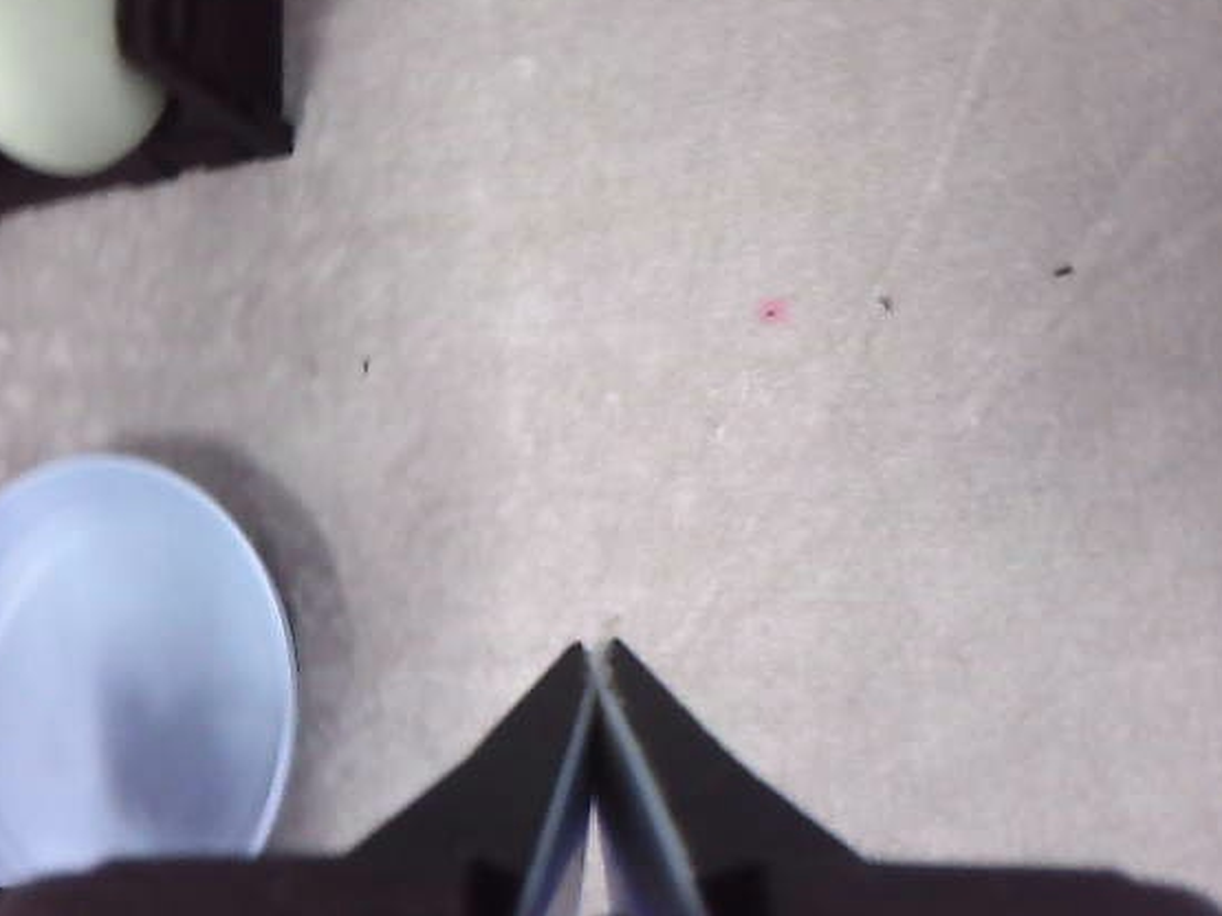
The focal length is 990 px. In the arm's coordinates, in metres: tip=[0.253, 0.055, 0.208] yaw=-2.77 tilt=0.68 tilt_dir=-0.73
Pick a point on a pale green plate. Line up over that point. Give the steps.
Pale green plate: at (12, 49)
Spot straight below the gripper: (805, 692)
Gap right in the picture ≈ -0.218 m
Gap up in the picture ≈ 0.188 m
Picture right, in the arm's axes = (cos(yaw), sin(yaw)) = (cos(-2.77), sin(-2.77)) = (-0.932, -0.363)
Picture up, in the arm's axes = (-sin(yaw), cos(yaw)) = (0.363, -0.932)
Move = gap right × picture right + gap up × picture up = -0.218 × (-0.932, -0.363) + 0.188 × (0.363, -0.932) = (0.271, -0.096) m
Target = tip + move = (0.253, 0.055) + (0.271, -0.096) = (0.524, -0.041) m
Distance to move = √(0.271² + (-0.096)²) = 0.288 m
Already lined up (within 0.02 m)? 0.288 ≥ 0.02, so no
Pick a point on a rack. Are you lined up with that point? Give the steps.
Rack: at (210, 38)
Spot straight below the gripper: (805, 692)
Gap right in the picture ≈ -0.211 m
Gap up in the picture ≈ 0.242 m
Picture right, in the arm's axes = (cos(yaw), sin(yaw)) = (cos(-2.77), sin(-2.77)) = (-0.932, -0.363)
Picture up, in the arm's axes = (-sin(yaw), cos(yaw)) = (0.363, -0.932)
Move = gap right × picture right + gap up × picture up = -0.211 × (-0.932, -0.363) + 0.242 × (0.363, -0.932) = (0.284, -0.149) m
Target = tip + move = (0.253, 0.055) + (0.284, -0.149) = (0.537, -0.094) m
Distance to move = √(0.284² + (-0.149)²) = 0.321 m
Lined up (within 0.02 m)? 0.321 ≥ 0.02, so no
